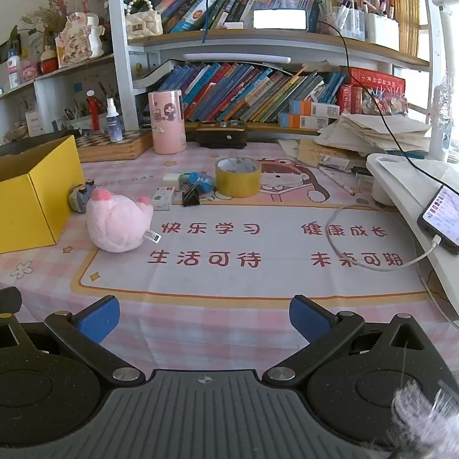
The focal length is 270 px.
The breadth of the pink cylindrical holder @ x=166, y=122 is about 0.082 m.
